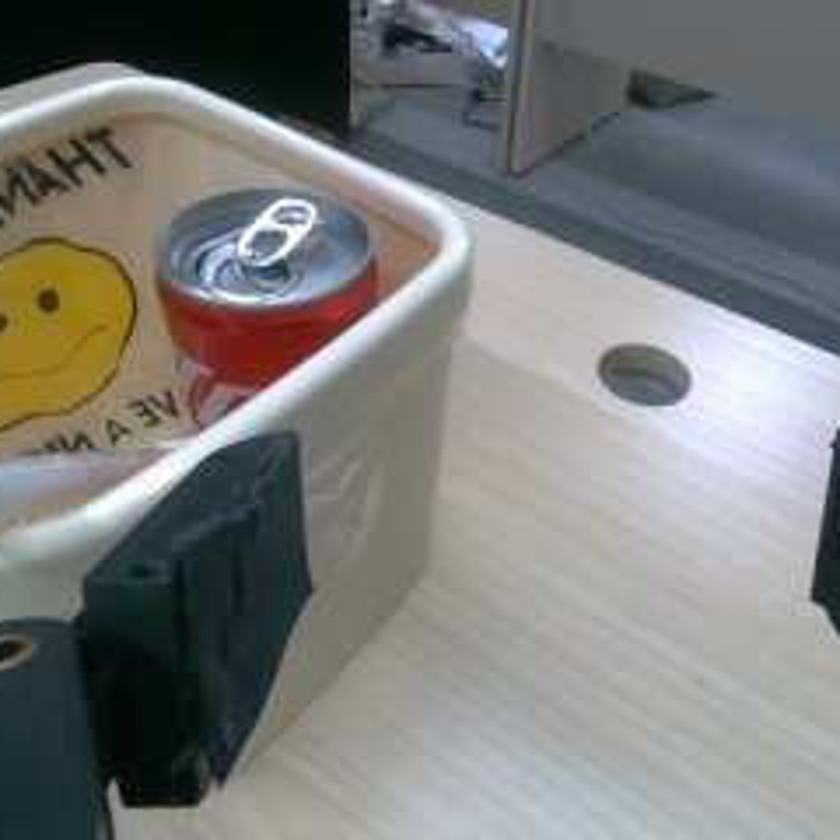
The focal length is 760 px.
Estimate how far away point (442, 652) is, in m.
0.283
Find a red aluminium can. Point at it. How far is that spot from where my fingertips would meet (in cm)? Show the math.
Where the fingertips would meet: pixel (552, 464), depth ≈ 11.2 cm
Red aluminium can: pixel (267, 274), depth ≈ 18.8 cm
Ahead = object depth − fingertip depth = 18.8 − 11.2 = 7.6 cm
Right of the fingertips ≈ -6.4 cm
Down from the fingertips ≈ -4.2 cm
Straight-line distance = √(ahead² + right² + down²) = √(7.6² + (-6.4)² + (-4.2)²) = 10.8 cm
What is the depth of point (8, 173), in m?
0.241
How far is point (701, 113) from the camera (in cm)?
219.4
